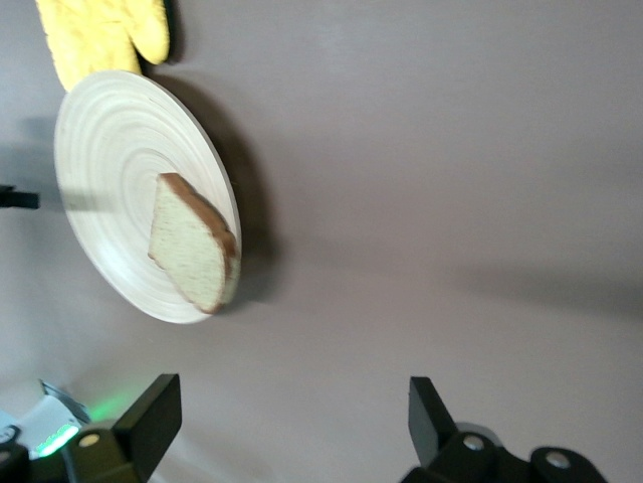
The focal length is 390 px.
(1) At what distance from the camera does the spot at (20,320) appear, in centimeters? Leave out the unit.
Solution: 83.7
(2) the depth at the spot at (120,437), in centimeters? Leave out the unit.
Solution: 11.2
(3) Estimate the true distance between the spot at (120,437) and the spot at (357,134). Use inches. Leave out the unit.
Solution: 11.1
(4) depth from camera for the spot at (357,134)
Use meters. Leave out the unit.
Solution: 0.333
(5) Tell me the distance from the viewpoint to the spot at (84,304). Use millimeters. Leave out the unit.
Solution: 671
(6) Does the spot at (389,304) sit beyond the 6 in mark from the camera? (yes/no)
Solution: Yes
